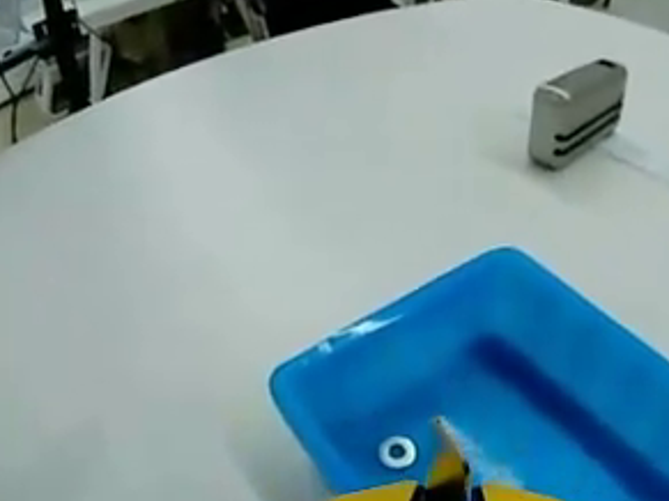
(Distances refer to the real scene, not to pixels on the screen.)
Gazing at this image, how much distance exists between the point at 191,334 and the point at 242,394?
5.3 centimetres

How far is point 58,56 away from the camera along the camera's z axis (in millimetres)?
678

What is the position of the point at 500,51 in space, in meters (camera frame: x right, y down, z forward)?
(0.208, -0.264, 0.575)

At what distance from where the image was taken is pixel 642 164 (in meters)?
0.342

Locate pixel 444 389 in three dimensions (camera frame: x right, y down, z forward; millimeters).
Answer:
(48, 63, 210)

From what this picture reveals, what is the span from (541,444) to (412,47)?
559 millimetres

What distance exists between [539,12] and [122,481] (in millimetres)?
917

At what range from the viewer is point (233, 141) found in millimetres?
433

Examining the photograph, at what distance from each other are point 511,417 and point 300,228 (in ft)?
0.602

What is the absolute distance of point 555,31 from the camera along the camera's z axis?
65.9 centimetres

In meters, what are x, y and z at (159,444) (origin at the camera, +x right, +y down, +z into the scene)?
(-0.087, 0.090, 0.208)

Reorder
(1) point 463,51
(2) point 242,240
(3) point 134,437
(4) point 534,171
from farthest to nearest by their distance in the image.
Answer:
(1) point 463,51 → (4) point 534,171 → (2) point 242,240 → (3) point 134,437

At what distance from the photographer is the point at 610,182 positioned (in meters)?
0.324

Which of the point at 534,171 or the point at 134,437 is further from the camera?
the point at 534,171

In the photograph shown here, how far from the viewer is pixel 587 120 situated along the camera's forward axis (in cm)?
32.8

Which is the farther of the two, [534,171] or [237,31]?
[237,31]

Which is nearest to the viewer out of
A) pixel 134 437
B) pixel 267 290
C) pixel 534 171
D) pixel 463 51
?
pixel 134 437

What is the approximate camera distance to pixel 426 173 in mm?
357

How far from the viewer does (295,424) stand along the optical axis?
154 mm

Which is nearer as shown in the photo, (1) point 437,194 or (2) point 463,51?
(1) point 437,194

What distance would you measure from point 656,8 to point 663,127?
2.050 meters

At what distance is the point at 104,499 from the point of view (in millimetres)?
187

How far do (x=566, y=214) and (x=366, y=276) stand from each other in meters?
0.145
